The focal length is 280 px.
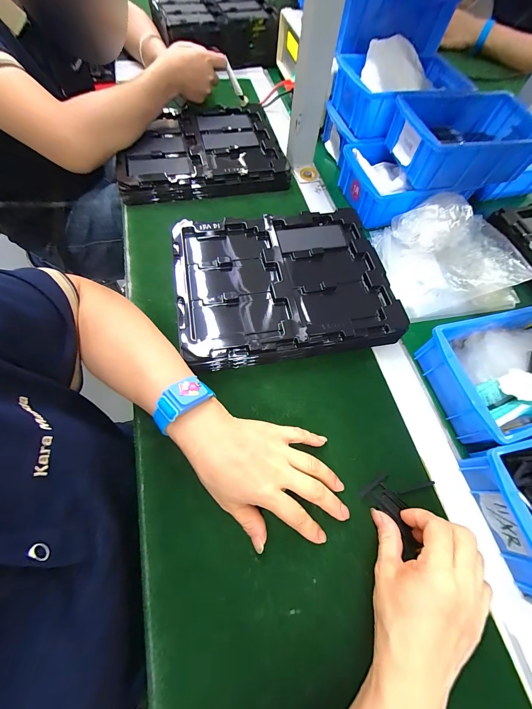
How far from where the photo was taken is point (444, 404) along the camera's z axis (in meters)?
0.34

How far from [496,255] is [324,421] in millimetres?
385

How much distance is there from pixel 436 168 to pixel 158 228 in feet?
1.33

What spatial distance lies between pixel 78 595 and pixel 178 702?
125 millimetres

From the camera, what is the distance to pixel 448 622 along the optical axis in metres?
0.20

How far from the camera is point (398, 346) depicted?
14.99 inches

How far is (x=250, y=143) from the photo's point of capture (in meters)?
0.51

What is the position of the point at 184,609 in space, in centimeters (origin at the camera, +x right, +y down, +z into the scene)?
(-7.1, 22.4, 24.9)

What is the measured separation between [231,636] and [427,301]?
0.45 m

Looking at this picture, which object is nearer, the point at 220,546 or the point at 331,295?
the point at 220,546

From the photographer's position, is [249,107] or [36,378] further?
[249,107]

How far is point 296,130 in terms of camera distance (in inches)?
18.20

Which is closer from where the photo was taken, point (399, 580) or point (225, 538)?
point (399, 580)

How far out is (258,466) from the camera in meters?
0.25

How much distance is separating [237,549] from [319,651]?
102 millimetres

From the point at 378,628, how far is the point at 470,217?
50.0 centimetres

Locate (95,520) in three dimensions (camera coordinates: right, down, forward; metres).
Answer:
(-0.143, 0.140, 0.239)

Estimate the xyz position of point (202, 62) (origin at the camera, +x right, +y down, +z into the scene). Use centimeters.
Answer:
(-10.7, -49.3, 47.8)

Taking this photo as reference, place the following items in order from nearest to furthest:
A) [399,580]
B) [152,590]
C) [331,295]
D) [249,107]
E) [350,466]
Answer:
[399,580] → [152,590] → [350,466] → [331,295] → [249,107]

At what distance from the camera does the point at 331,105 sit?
0.50 m

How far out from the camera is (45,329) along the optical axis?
252 millimetres

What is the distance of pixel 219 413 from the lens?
27.3 cm

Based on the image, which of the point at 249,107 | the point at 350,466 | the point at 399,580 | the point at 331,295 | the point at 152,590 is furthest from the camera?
the point at 249,107
